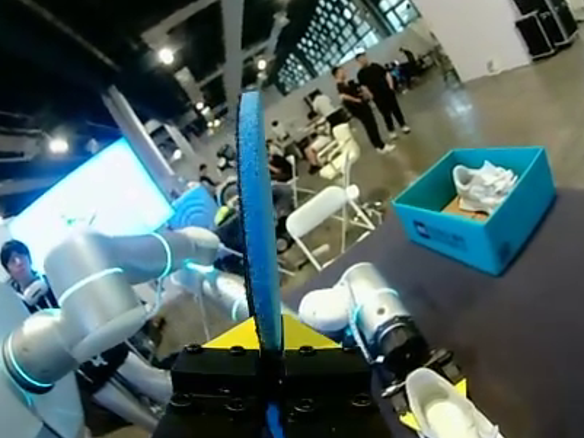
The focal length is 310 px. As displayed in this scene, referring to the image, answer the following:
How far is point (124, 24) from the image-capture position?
371.9 centimetres

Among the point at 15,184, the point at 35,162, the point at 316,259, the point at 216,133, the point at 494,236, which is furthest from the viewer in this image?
the point at 216,133

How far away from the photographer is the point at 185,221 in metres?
3.28

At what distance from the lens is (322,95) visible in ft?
21.36

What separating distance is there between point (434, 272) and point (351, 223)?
233.4 centimetres

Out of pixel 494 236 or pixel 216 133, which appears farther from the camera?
pixel 216 133

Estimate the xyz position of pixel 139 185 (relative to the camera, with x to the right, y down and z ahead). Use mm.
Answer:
(-991, -211, 1808)

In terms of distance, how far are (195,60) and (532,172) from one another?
278.47 inches

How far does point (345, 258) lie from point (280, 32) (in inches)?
287.35

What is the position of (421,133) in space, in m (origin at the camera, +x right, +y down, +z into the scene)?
(2.094, -1.348, 4.468)

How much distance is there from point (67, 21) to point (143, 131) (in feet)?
9.00

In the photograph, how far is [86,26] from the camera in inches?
124.68

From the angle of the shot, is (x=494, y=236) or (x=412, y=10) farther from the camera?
(x=412, y=10)

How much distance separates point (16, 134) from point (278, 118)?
218.98 inches

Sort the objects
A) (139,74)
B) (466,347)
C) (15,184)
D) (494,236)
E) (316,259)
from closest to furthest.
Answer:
(466,347), (494,236), (316,259), (15,184), (139,74)

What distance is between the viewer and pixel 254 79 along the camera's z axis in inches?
263.96

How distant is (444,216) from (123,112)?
6024mm

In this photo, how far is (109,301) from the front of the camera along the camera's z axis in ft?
1.21

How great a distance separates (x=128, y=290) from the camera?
1.344 feet

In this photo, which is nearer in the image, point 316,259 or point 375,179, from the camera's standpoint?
point 316,259

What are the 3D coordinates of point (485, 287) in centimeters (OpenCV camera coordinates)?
(41.4, 15.0, 54.9)

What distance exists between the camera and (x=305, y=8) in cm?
638.5

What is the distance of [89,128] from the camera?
5020mm
